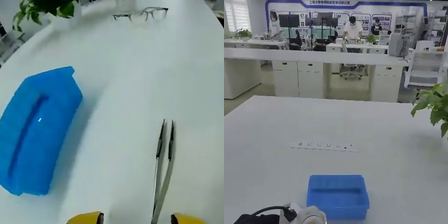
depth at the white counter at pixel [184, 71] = 20.1 centimetres
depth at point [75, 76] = 25.9 centimetres
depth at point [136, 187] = 12.3 centimetres
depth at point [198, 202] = 9.5 centimetres
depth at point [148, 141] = 14.8 centimetres
